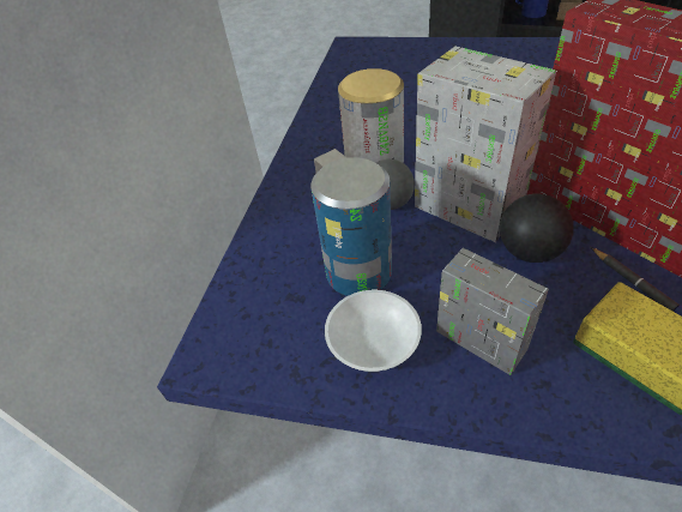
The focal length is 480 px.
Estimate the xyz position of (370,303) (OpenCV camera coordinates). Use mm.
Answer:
(28, 44, 440)

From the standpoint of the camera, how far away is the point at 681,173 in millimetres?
392

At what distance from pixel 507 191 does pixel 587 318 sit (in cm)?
13.6

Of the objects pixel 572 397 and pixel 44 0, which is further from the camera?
pixel 44 0

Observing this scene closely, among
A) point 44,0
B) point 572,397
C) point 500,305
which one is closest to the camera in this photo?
point 500,305

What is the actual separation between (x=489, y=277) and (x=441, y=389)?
4.04 inches

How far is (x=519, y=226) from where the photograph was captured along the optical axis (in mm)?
435

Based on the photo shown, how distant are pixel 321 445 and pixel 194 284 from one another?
420 millimetres

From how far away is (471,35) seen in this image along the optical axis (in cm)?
153.5

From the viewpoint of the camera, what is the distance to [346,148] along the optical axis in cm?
56.9

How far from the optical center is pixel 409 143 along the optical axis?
24.81 inches

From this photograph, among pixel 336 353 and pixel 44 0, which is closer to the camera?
pixel 336 353

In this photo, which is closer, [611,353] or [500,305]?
[500,305]

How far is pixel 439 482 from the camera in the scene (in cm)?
92.4

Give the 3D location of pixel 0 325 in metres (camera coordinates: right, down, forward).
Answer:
(-0.365, 0.074, 0.519)

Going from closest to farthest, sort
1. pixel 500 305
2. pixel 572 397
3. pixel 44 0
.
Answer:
pixel 500 305 < pixel 572 397 < pixel 44 0

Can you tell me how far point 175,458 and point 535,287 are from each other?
80.6cm

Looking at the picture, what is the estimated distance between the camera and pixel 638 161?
416 millimetres

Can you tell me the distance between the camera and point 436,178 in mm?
492

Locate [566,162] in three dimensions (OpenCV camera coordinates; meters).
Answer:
(0.227, -0.094, 0.474)

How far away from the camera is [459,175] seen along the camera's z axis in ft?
1.539

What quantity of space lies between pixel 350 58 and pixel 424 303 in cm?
53.9

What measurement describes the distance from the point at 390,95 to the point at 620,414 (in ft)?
1.194
